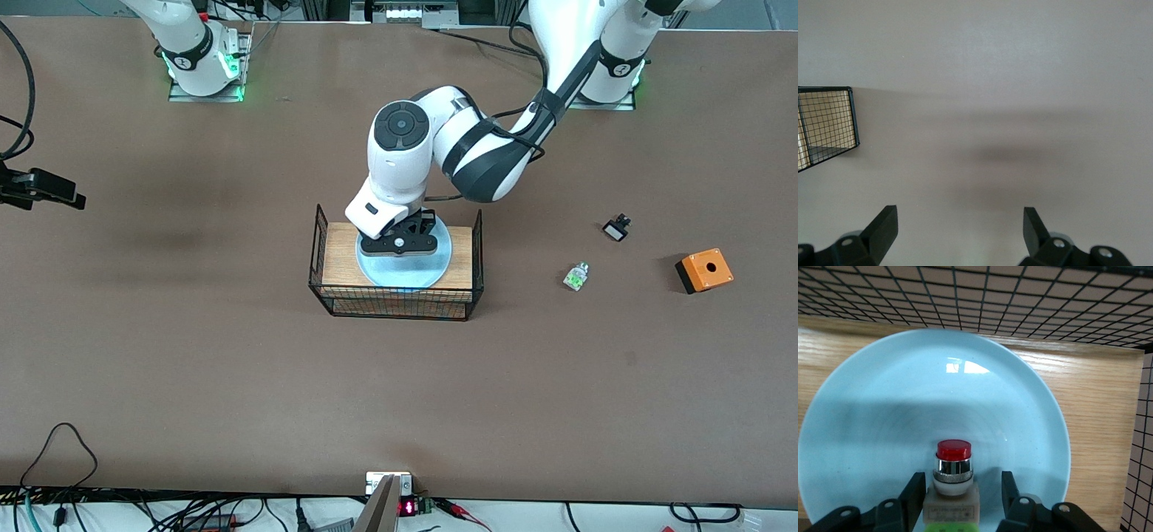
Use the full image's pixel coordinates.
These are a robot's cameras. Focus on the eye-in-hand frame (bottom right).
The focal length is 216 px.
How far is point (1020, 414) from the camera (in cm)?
17.0
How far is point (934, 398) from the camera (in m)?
0.17
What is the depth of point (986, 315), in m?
0.14
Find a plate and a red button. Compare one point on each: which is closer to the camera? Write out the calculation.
Plate: at (909, 404), depth ~ 16.6 cm
Red button: at (953, 474), depth ~ 14.5 cm
Compare the depths: 14.5 < 16.6
Closer to the camera: red button
